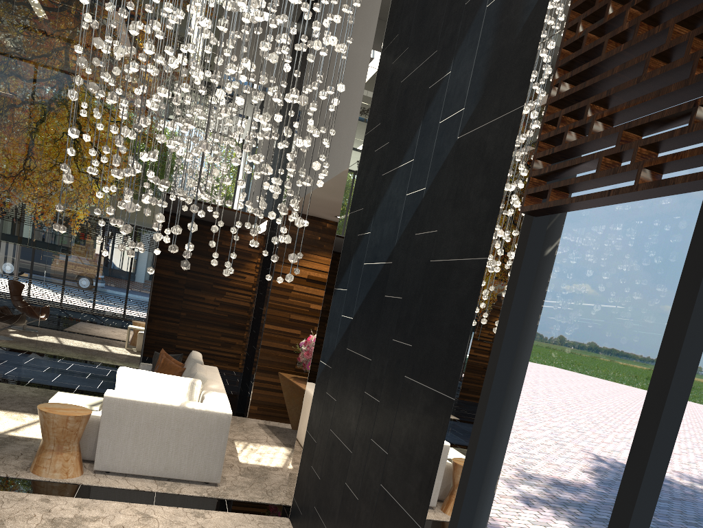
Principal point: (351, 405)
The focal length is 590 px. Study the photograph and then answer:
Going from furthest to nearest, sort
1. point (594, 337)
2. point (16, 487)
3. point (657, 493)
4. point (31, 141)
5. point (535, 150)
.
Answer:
point (31, 141)
point (16, 487)
point (535, 150)
point (594, 337)
point (657, 493)

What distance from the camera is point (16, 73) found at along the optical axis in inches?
273

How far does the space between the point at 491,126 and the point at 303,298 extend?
5651 mm

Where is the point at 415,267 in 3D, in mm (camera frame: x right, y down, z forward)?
(321, -692, 2960)

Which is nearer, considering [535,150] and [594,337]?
[594,337]

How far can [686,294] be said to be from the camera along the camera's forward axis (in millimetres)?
1270

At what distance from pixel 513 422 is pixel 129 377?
389 cm

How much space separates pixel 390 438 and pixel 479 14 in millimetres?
1988

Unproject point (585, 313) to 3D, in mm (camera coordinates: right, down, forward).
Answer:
(658, -260, 1662)

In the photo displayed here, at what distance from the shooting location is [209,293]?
11723 mm

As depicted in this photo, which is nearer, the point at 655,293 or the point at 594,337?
the point at 655,293

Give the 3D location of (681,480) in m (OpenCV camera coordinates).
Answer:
(0.71, 0.16, 1.28)

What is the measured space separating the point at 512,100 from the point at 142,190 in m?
6.42

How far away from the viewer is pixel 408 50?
361 cm

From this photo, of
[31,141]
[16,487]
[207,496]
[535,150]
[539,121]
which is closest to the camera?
[535,150]

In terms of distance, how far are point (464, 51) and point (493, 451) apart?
1.97 meters

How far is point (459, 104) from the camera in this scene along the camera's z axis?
274cm

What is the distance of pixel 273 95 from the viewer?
2.50 metres

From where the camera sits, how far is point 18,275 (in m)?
8.20

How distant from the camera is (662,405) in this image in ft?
4.22

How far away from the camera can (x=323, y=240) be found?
7815 millimetres

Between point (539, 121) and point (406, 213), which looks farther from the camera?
point (406, 213)

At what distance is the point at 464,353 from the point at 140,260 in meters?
7.40
